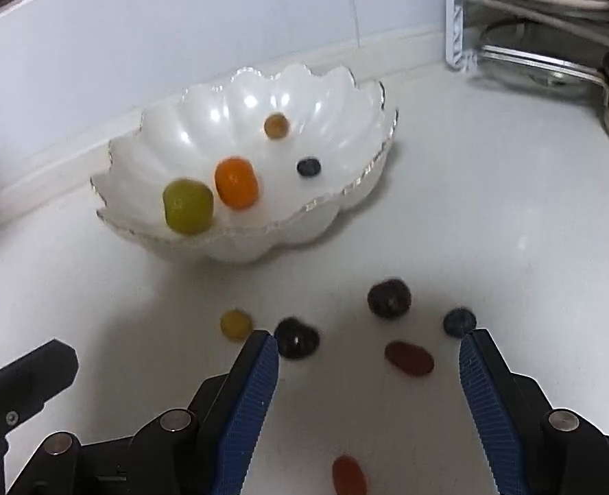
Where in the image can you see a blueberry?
(459, 323)

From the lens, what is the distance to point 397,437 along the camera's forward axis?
0.733 feet

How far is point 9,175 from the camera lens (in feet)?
1.495

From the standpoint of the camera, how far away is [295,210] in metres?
0.367

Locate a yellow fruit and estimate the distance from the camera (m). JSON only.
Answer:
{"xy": [236, 324], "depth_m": 0.285}

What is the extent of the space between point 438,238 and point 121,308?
0.270 metres

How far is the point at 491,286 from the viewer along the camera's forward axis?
11.11 inches

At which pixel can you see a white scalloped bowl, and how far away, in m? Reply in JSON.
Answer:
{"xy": [136, 158], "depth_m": 0.413}

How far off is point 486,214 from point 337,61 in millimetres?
308

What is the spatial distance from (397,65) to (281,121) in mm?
221

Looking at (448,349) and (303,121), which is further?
(303,121)

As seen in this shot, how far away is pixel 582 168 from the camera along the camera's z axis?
350 mm

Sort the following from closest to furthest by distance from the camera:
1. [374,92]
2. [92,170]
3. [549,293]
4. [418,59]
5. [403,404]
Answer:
[403,404]
[549,293]
[374,92]
[92,170]
[418,59]

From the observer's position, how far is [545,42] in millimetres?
488

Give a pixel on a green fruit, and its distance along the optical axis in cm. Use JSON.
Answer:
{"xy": [188, 206], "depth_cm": 34.3}

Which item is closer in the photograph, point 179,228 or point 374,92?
point 179,228

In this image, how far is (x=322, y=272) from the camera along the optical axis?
0.324m

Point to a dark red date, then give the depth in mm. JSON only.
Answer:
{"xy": [409, 358], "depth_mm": 245}

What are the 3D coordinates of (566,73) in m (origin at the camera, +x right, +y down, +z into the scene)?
(0.284, -0.193, 0.373)

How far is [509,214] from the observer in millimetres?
328

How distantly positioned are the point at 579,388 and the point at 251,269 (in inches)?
10.09

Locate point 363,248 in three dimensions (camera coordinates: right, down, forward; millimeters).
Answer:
(46, 1, 332)
